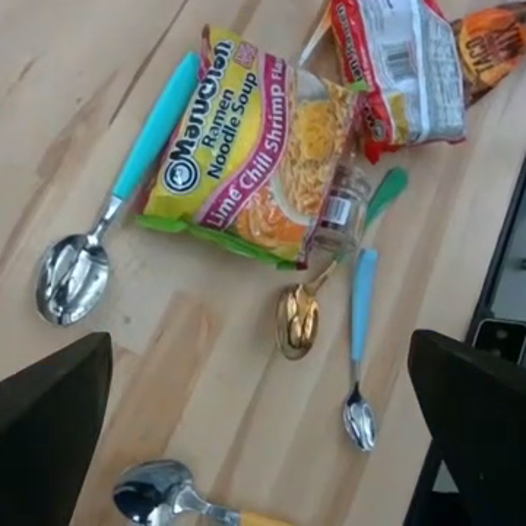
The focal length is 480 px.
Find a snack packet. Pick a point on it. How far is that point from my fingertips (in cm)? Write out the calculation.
Where the fingertips would meet: pixel (262, 350), depth ≈ 11.0 cm
Snack packet: pixel (235, 190), depth ≈ 28.4 cm
Ahead = object depth - fingertip depth = 28.4 - 11.0 = 17.4 cm
Right of the fingertips ≈ 0.0 cm
Down from the fingertips ≈ -6.5 cm
Total distance = √(ahead² + right² + down²) = √(17.4² + 0.0² + (-6.5)²) = 18.6 cm
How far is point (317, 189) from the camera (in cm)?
30.2
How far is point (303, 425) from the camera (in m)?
0.351
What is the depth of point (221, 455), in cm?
32.1
